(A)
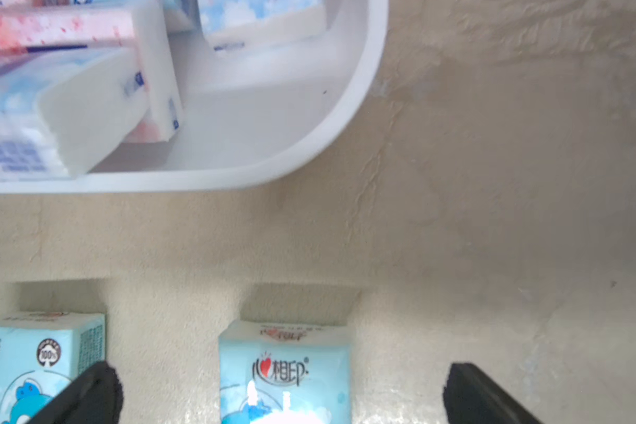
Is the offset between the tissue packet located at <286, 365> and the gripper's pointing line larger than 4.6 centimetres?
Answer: No
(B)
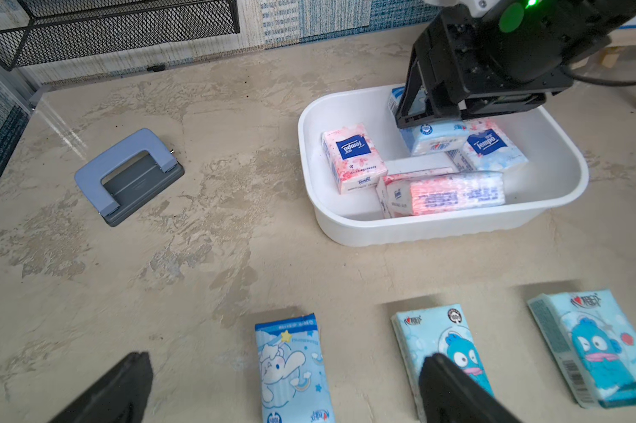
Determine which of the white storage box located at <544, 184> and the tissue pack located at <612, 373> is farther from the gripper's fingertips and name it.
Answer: The white storage box
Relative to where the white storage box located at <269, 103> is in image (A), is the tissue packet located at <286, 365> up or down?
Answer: Down
